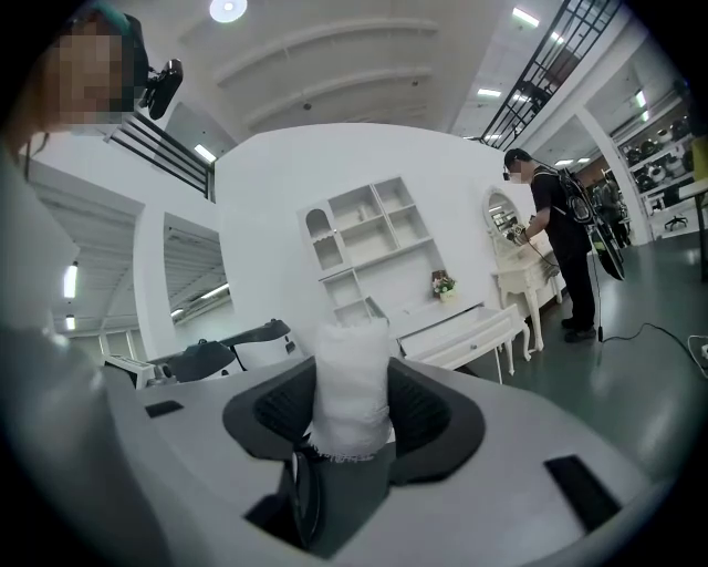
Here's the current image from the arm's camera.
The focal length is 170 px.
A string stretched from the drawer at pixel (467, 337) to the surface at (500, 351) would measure 1.20 m.
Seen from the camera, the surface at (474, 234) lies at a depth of 1.46 m.
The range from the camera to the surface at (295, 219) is 1.60 m.
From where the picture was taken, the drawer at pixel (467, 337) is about 0.63 m away.
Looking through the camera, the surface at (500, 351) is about 1.24 m away.
